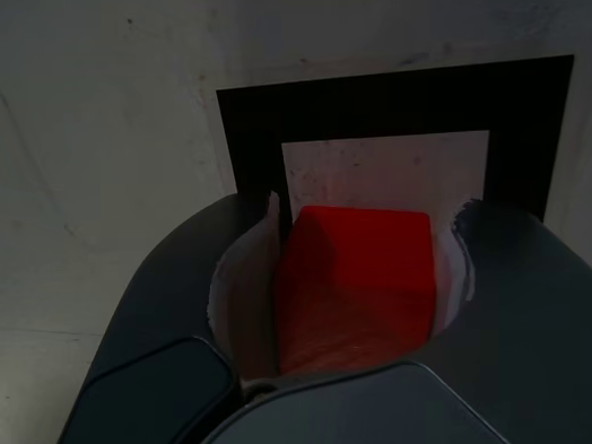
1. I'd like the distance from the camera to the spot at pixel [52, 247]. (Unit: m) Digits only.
0.18
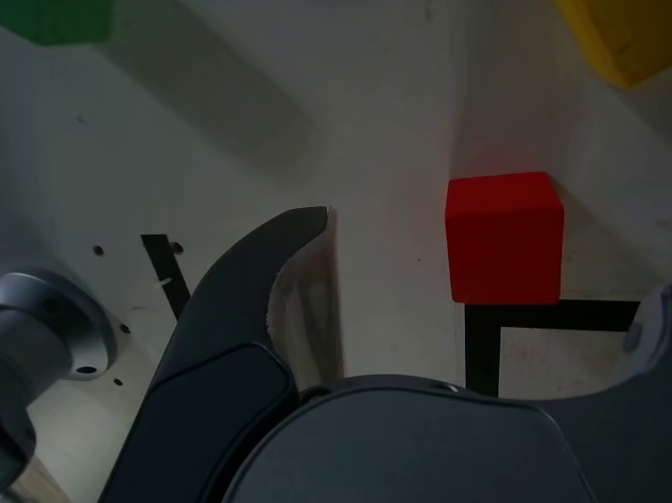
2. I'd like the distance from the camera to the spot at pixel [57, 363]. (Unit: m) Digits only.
0.30
